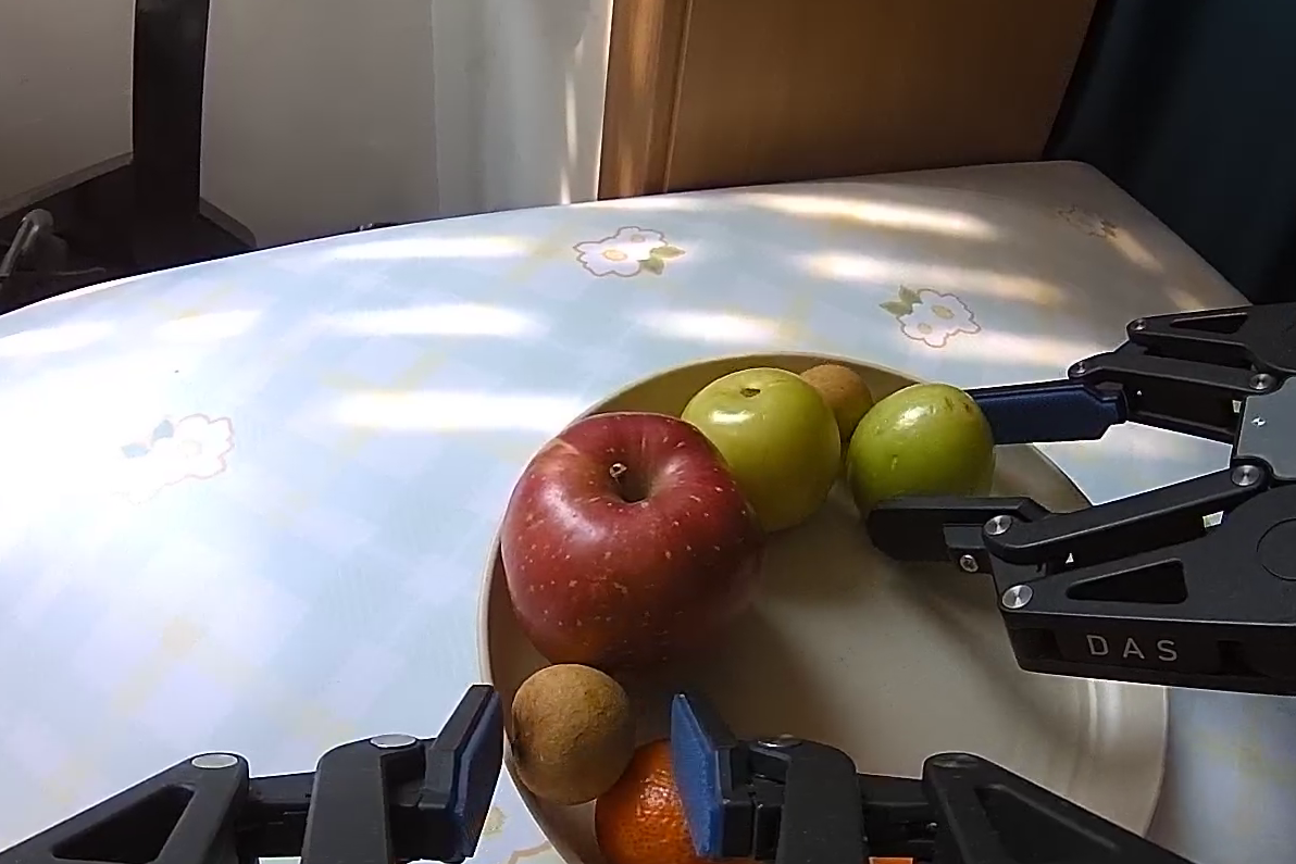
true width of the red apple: 0.056m.
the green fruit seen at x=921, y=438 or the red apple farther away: The green fruit.
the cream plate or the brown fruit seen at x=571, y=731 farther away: The cream plate.
